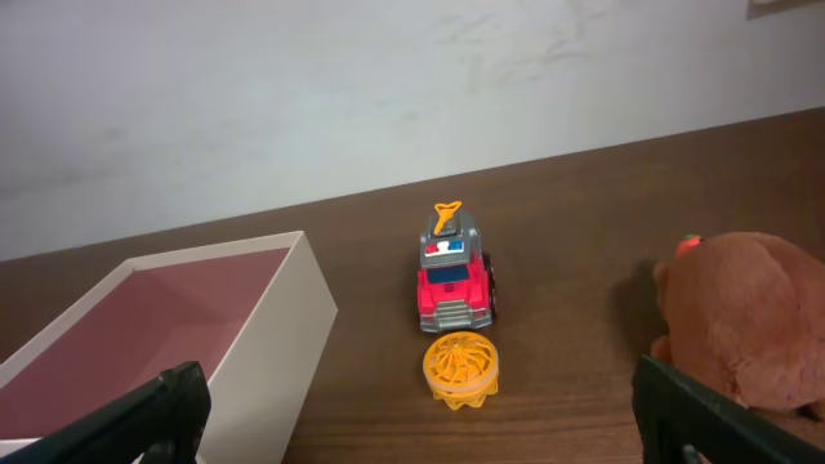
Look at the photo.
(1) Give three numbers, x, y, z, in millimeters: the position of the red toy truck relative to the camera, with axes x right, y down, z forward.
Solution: (33, 39, 325)
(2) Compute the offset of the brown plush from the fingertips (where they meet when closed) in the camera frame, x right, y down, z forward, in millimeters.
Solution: (170, 8, 112)
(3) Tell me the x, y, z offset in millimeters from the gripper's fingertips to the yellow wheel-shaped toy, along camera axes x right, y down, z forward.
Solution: (37, 57, 185)
